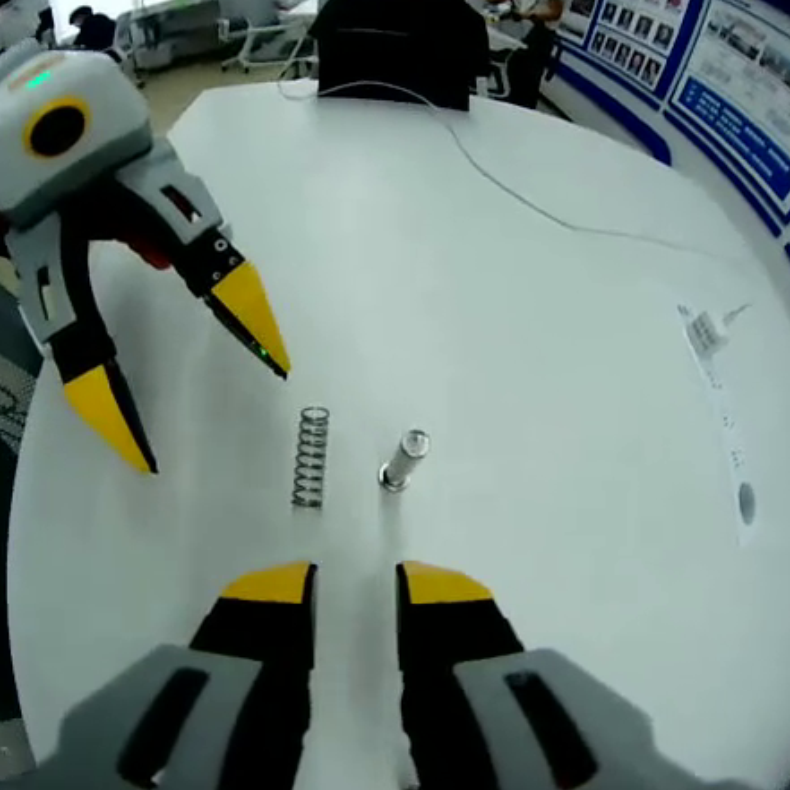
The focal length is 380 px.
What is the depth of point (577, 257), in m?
0.299
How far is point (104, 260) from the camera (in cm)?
25.8
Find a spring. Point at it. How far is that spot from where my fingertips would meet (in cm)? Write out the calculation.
Where the fingertips would meet: at (368, 560), depth ≈ 12.5 cm
Spring: at (312, 418), depth ≈ 20.6 cm
Ahead = object depth - fingertip depth = 20.6 - 12.5 = 8.1 cm
Right of the fingertips ≈ -2.9 cm
Down from the fingertips ≈ -4.5 cm
Total distance = sqrt(ahead^2 + right^2 + down^2) = sqrt(8.1^2 + (-2.9)^2 + (-4.5)^2) = 9.7 cm
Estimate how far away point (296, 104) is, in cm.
41.1
